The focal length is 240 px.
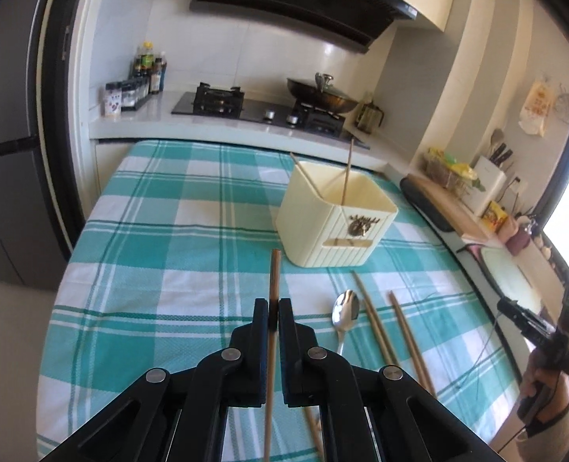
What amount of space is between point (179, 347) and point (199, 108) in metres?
0.77

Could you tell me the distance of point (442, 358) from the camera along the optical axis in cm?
31.3

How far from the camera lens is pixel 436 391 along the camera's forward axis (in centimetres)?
26.0

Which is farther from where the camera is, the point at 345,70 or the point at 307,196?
the point at 345,70

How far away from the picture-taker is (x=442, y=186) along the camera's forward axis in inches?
35.05

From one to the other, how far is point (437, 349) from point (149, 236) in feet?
1.70

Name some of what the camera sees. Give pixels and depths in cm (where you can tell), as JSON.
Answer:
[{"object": "cream ribbed holder", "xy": [335, 227], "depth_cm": 33.9}, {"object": "wooden chopstick", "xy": [275, 274]}, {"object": "green-checked tablecloth", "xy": [161, 259], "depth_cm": 31.5}]

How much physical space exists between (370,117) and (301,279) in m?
1.17

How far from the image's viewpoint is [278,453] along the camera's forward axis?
169 millimetres

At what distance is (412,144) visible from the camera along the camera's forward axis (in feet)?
3.24

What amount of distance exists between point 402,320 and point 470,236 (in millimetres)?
427

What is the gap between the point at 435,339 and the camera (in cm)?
34.3

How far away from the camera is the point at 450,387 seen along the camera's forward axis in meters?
0.27

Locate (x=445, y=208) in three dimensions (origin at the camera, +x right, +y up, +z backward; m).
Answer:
(0.500, 0.076, -0.633)

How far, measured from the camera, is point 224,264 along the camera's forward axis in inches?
13.55

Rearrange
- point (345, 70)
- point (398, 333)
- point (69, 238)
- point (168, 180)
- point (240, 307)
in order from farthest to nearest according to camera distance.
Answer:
point (345, 70) > point (69, 238) > point (168, 180) > point (398, 333) > point (240, 307)

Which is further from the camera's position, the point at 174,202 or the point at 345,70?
the point at 345,70

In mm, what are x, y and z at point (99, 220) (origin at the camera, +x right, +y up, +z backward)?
(-314, 23, -329)
